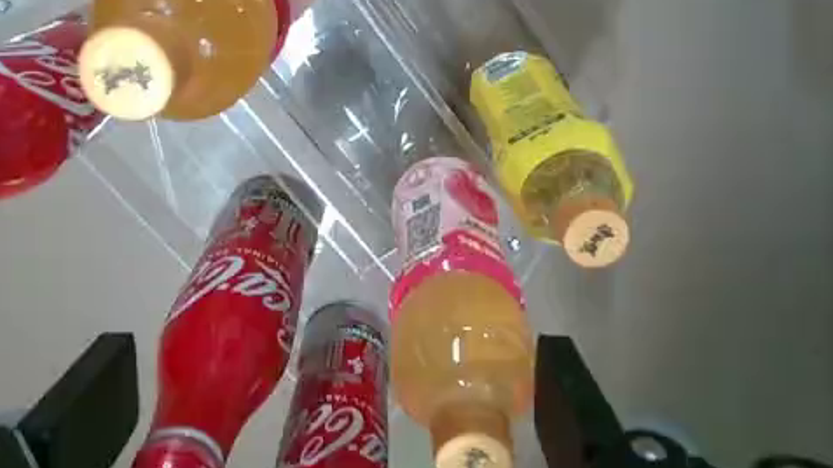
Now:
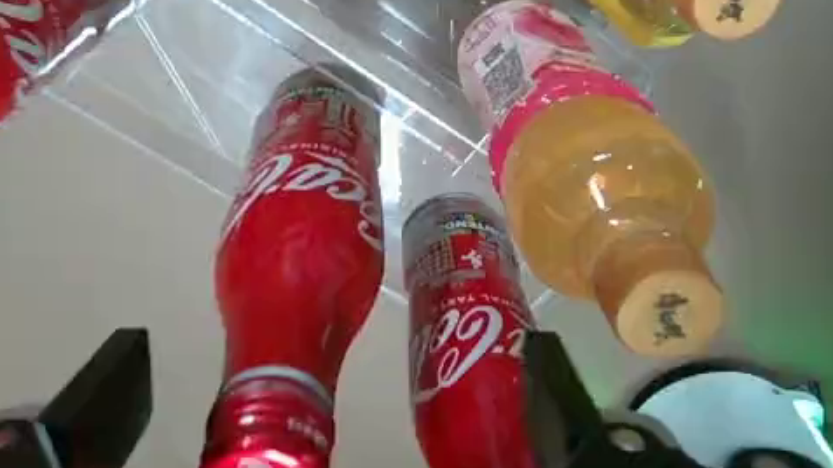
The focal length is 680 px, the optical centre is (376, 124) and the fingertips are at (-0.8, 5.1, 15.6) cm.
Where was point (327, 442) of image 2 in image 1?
out of view
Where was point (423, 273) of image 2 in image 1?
[314, 364]
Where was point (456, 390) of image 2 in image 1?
out of view
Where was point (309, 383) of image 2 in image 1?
[212, 447]
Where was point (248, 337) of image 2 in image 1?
[177, 402]
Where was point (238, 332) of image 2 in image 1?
[170, 396]
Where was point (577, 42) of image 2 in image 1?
[488, 214]
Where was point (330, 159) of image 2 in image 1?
[272, 272]
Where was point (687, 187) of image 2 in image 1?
[518, 374]
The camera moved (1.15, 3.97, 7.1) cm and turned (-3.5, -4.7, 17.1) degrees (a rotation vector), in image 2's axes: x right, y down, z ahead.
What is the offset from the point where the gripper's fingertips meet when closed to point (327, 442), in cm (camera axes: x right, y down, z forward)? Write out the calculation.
In image 1: out of view, so can't triangulate
Estimated depth ≈ 14.6 cm
Right of the camera = (x - centre x) × depth / focal length = (327 - 376) × 14.6 / 680 = -1.1 cm
Down from the camera = (y - centre y) × depth / focal length = (442 - 124) × 14.6 / 680 = 6.8 cm
From the fingertips = (right, down, depth) - fingertips = (-1.1, 6.8, 14.6) - (-0.8, 5.1, 15.6) = (-0.3, 1.7, -1.0) cm
Between the fingers? maybe
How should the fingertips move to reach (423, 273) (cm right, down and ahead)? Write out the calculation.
In image 1: (314, 364)
Lens distortion: small
Without the rotation = (314, 364) rotated by (3.5, 4.7, -17.1) degrees = (436, 318)
Disparity in y = 318 - 273 = 45 px
Pixels from centre = 318 - 124 = 194 px
Depth = (focal length × move down - pixels from centre × move ahead) / disparity = (680 × 3.97 - 194 × 7.1) / 45 = (2699.6 - 1377.4) / 45 = 1322.2 / 45 = 29.4 cm
Right of the camera = (x - centre x) × depth / focal length = (423 - 376) × 29.4 / 680 = 2.0 cm
Down from the camera = (y - centre y) × depth / focal length = (273 - 124) × 29.4 / 680 = 6.4 cm
From the fingertips = (right, down, depth) - fingertips = (2.0, 6.4, 29.4) - (-0.8, 5.1, 15.6) = (2.8, 1.3, 13.8) cm
Between the fingers? no
